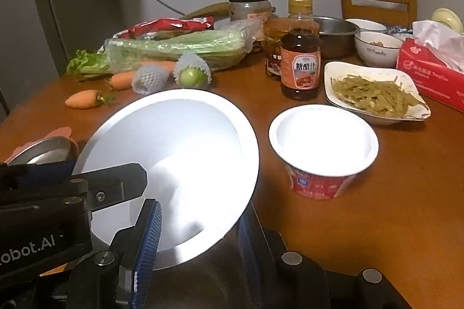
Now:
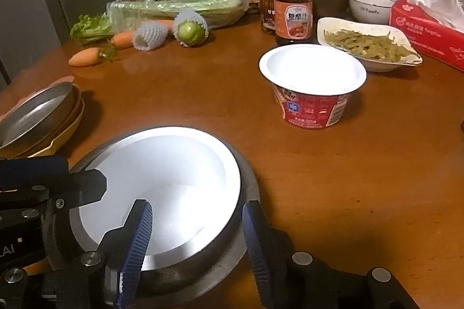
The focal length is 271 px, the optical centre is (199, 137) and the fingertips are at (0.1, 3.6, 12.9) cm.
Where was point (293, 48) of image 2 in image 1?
[303, 110]
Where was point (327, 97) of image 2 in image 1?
[338, 177]
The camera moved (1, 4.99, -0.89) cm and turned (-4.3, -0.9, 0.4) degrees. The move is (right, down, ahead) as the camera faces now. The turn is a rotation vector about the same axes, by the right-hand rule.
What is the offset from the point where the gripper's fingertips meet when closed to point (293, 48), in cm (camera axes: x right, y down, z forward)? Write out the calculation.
Same point in image 1: (303, 110)
Lens distortion: too large to triangulate
Estimated depth: about 27.7 cm
Right of the camera: about 10.5 cm
Down from the camera: about -9.9 cm
Offset = (right, down, depth) - fingertips = (10.5, -9.9, 27.7) - (0.1, 3.6, 12.9) = (10.4, -13.5, 14.8) cm
Would closing now pinch that exact spot? no
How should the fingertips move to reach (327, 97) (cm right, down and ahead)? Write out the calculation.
Same point in image 1: (338, 177)
Lens distortion: too large to triangulate
Estimated depth: about 21.2 cm
Right of the camera: about 11.0 cm
Down from the camera: about -3.4 cm
Offset = (right, down, depth) - fingertips = (11.0, -3.4, 21.2) - (0.1, 3.6, 12.9) = (10.9, -7.0, 8.3) cm
Would closing now pinch that exact spot? no
